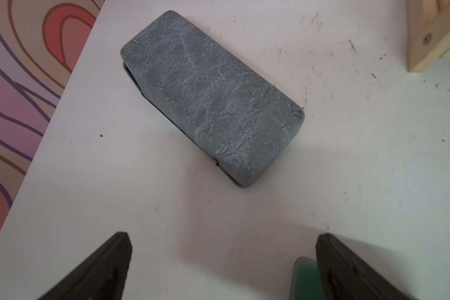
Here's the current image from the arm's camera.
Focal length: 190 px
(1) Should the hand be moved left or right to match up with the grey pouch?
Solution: Left.
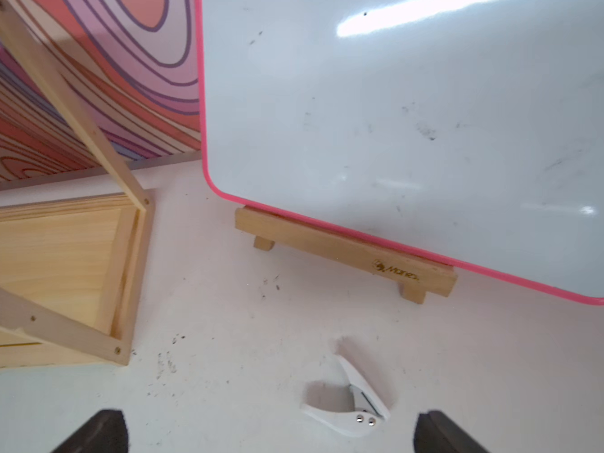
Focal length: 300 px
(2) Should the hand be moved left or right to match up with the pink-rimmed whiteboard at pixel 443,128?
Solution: Right.
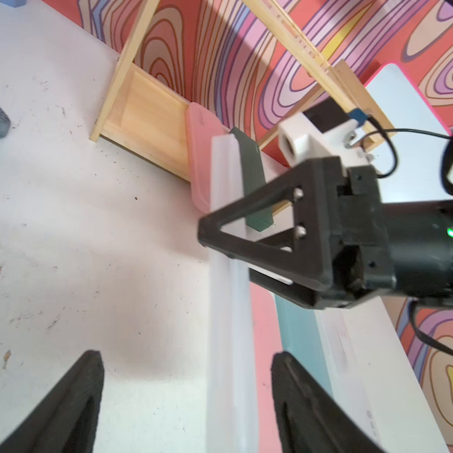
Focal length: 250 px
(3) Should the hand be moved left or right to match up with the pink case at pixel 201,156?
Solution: Right.
